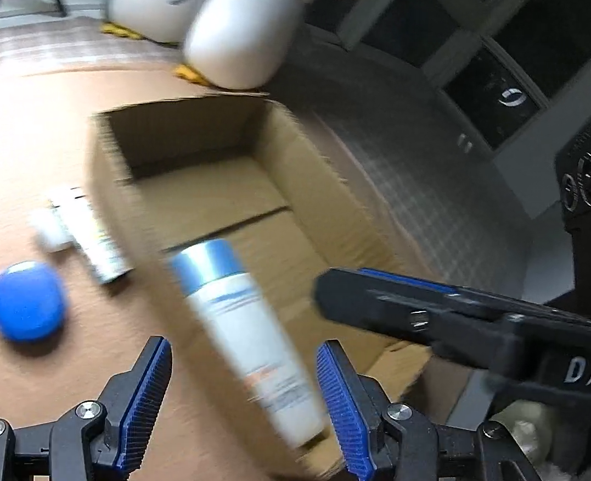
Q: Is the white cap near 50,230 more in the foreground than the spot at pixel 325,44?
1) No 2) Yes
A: 2) Yes
